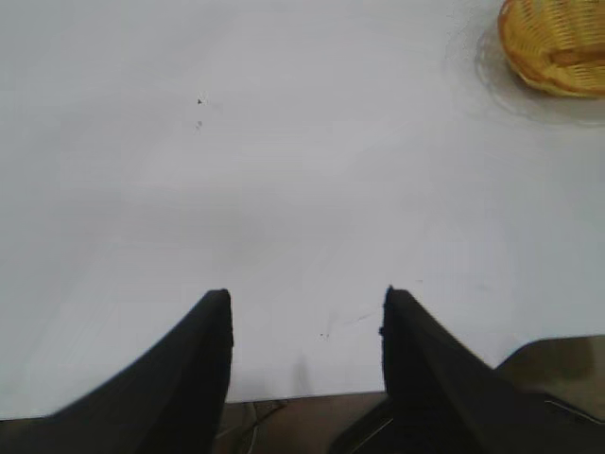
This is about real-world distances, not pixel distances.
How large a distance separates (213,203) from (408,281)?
15.0 cm

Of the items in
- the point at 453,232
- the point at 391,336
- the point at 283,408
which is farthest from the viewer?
the point at 453,232

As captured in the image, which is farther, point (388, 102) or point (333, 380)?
point (388, 102)

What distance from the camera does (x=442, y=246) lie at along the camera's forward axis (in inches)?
13.48

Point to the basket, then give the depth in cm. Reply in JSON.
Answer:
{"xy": [560, 43], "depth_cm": 38.7}

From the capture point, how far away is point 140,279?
338 millimetres

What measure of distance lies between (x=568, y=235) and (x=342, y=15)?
25.0 centimetres

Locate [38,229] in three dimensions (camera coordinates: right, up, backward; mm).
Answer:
(-194, -11, -353)

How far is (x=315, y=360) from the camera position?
0.317 meters

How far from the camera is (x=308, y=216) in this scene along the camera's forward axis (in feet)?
1.158

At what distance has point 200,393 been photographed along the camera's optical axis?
9.2 cm

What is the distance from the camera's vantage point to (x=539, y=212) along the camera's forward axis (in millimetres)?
350

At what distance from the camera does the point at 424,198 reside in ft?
1.167

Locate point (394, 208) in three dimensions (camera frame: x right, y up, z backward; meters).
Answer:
(0.062, 0.004, -0.354)

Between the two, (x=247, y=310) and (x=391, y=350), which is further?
(x=247, y=310)

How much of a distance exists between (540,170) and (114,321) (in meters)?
0.319

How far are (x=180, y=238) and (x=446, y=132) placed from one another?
214 millimetres

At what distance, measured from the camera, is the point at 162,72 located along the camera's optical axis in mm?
400
